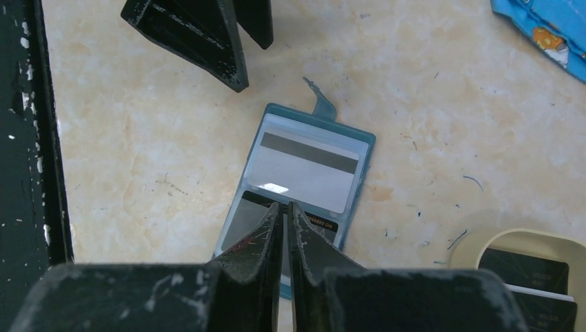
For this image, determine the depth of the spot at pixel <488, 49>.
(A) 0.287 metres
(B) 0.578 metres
A
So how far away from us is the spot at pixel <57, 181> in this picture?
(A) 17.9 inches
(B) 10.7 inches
B
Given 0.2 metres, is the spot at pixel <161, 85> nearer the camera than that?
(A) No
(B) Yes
A
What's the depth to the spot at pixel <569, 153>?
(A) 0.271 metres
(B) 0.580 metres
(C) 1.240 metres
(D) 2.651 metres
A
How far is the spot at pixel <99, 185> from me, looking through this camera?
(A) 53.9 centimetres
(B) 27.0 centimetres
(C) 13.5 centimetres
B
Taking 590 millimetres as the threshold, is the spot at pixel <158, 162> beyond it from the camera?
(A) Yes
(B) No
B
